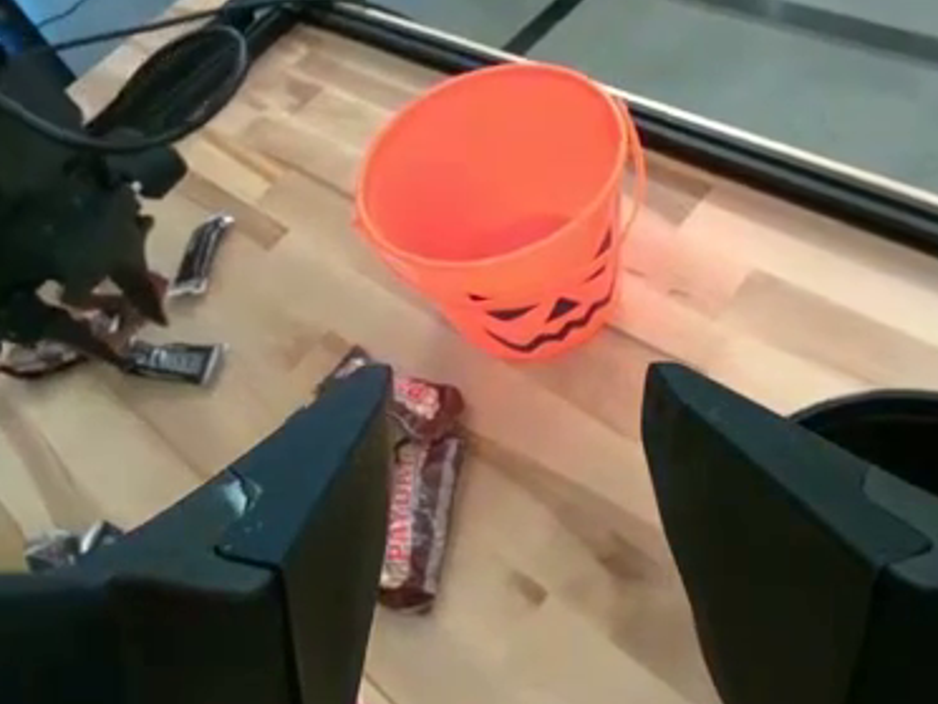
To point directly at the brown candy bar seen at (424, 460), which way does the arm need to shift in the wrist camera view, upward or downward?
down
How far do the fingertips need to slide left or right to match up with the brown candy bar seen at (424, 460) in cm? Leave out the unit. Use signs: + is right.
-3.3
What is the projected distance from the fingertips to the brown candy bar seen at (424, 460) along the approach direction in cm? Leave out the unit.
28.6
